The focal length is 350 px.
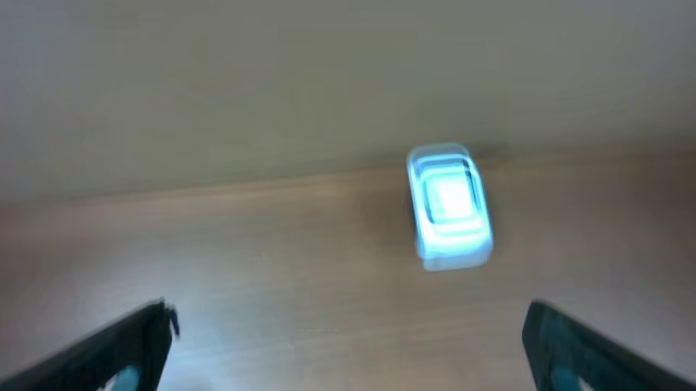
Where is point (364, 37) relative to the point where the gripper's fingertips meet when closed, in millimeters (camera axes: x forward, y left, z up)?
(306, -20, 215)

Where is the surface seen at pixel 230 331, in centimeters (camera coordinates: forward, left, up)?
(45.4, 15.3, -17.5)

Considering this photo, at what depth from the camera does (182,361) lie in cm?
43.7

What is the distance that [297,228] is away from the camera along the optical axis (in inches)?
20.82

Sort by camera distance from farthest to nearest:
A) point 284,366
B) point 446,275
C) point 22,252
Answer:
point 22,252 → point 446,275 → point 284,366

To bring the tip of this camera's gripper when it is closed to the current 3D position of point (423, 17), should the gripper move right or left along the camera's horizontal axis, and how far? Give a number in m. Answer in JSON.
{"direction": "right", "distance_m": 0.084}

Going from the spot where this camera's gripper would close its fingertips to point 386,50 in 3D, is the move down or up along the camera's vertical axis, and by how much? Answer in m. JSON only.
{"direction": "up", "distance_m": 0.208}

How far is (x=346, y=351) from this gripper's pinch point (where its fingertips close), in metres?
0.374

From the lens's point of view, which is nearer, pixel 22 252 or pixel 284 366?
pixel 284 366

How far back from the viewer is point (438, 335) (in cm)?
44.0

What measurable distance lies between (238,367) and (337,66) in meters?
0.389

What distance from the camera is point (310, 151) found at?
560 mm

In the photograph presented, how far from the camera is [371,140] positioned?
554mm

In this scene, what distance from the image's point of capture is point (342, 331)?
447 mm

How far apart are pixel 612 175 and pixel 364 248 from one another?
413 millimetres

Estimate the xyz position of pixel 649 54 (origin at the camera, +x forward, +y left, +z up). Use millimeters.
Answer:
(461, -398, 187)

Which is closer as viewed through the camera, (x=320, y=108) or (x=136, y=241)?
(x=320, y=108)

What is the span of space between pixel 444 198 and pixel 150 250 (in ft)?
1.411

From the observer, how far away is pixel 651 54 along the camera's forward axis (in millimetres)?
462

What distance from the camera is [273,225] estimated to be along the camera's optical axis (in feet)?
1.753

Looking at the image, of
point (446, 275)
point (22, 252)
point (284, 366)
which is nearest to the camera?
point (284, 366)

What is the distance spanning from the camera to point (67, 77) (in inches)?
15.74

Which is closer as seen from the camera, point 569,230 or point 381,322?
point 381,322

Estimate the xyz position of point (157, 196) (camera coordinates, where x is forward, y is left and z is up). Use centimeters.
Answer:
(57.4, 31.3, 0.1)

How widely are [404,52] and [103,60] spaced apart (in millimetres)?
341

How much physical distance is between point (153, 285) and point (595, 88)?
691 mm

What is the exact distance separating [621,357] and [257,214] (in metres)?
0.518
